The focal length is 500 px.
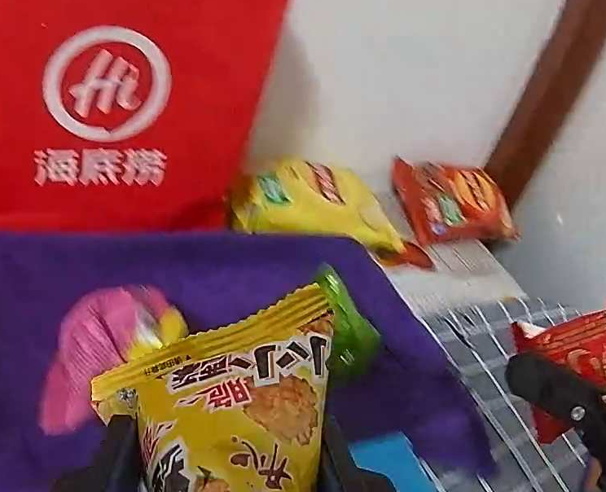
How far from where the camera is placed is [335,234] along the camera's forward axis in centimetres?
46.8

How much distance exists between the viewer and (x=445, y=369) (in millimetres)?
359

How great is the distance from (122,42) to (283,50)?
208mm

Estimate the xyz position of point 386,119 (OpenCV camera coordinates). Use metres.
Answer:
(0.103, -0.152, 0.586)

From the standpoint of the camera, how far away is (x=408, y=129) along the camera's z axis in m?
0.613

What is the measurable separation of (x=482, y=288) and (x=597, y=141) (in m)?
0.286

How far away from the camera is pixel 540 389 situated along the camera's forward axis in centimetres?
17.0

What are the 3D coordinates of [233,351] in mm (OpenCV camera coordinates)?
(-16, 25, 114)

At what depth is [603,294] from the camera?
1.960ft

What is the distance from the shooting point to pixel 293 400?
10.2cm

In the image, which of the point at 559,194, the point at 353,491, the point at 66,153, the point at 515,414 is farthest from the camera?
the point at 559,194

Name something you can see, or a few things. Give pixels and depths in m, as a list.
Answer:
- yellow snack packet [231, 437]: 0.090 m

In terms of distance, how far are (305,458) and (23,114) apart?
0.298 m

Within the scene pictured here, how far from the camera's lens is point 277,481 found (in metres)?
0.085

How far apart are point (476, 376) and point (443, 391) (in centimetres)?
8.2

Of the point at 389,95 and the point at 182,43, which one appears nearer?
the point at 182,43

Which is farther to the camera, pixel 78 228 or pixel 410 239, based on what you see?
pixel 410 239

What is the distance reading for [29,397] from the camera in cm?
26.0
